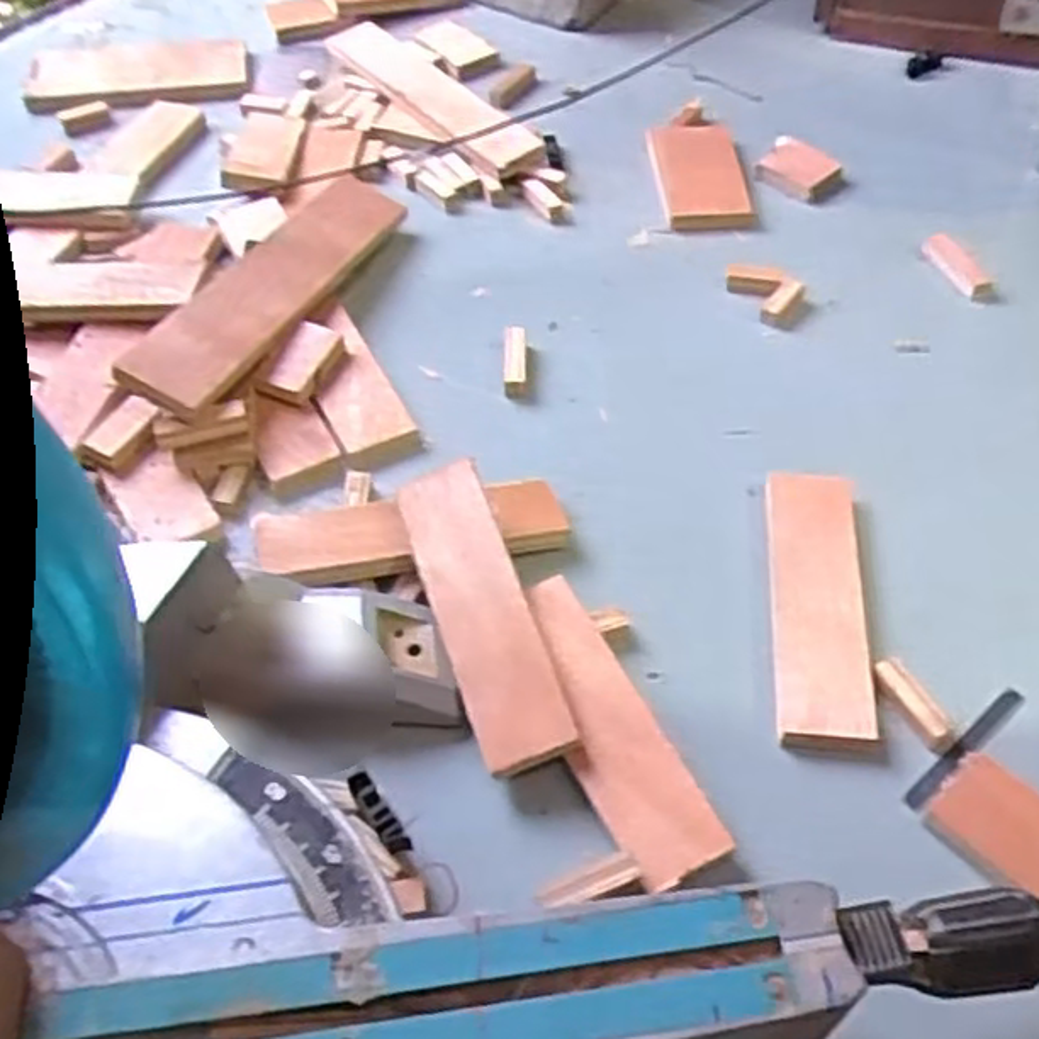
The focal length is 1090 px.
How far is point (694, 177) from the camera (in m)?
0.930
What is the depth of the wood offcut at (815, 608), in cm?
64.1
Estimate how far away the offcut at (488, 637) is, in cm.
60.2
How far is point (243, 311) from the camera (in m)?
0.772
